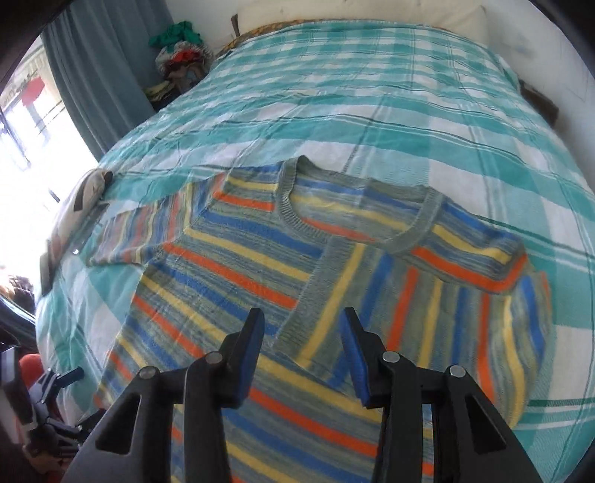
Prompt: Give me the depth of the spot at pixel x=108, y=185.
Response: 48.1cm

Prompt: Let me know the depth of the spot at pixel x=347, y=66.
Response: 61.7cm

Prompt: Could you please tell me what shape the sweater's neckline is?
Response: The sweater's neckline is rounded.

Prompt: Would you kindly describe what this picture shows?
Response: A striped sweater with one sleeve folded across its front lies on a bed with a green and white checked cover, with black gripper fingers in the foreground.

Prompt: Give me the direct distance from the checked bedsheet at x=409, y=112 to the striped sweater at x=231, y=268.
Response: 40.1cm

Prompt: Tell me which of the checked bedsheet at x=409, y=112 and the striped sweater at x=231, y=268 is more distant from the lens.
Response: the checked bedsheet

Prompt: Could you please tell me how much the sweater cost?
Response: Sorry, the photo can't show that.

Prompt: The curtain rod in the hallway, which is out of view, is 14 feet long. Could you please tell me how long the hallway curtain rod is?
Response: The hallway curtain rod is 14 feet long.

